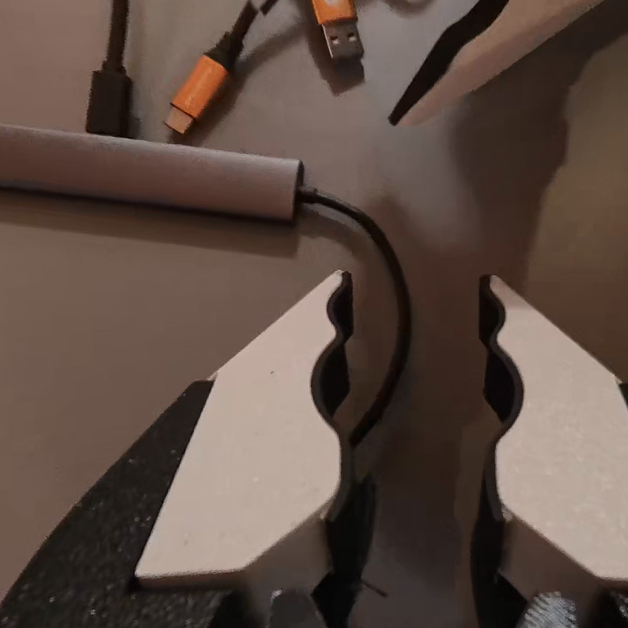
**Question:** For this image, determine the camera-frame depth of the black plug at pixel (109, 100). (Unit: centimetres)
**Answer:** 18.6 centimetres from the camera.

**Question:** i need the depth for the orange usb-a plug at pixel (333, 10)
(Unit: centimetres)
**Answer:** 17.9 centimetres.

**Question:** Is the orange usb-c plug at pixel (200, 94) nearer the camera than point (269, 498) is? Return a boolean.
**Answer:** false

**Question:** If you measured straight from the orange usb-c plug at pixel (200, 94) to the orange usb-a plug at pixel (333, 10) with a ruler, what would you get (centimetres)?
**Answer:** Just about 5.4 centimetres.

